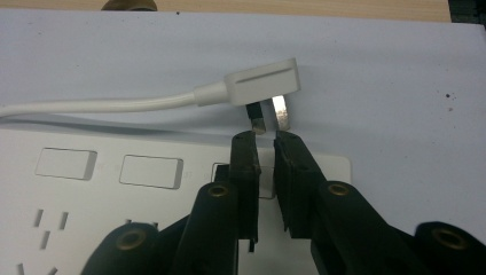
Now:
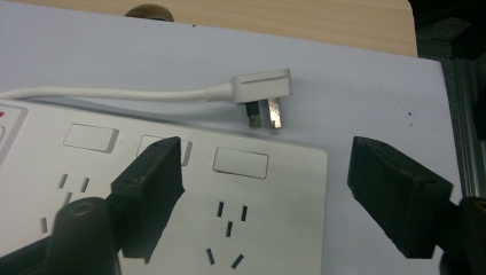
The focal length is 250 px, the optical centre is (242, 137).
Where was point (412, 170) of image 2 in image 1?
on the gripper
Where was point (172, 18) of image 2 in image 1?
[155, 6]
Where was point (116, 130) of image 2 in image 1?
[93, 151]
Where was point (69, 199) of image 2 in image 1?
[47, 239]
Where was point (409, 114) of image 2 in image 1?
[447, 95]
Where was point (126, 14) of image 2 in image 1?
[103, 7]
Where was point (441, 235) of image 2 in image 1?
on the gripper
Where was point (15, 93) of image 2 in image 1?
out of view
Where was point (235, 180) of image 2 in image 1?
hidden
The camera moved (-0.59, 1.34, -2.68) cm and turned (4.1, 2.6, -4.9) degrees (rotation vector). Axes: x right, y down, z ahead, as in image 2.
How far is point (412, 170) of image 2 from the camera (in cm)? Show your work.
Same point in image 1: it moves with the camera, so can't triangulate
Depth ≈ 7.0 cm
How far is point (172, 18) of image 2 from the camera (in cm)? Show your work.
Same point in image 1: (155, 6)
Lens distortion: small
With the camera's turn undone = (155, 6) rotated by (-4.1, -2.6, 4.9) degrees = (156, 19)
Disparity in x = 156 - 172 = -16 px
Pixels from centre = 156 - 242 = -86 px
Depth = (focal length × move right - pixels from centre × move ahead) / disparity = (250 × (-0.59) - (-86) × (-2.68)) / (-16) = (-147.5 - 230.48) / (-16) = -377.98 / (-16) = 23.6 cm
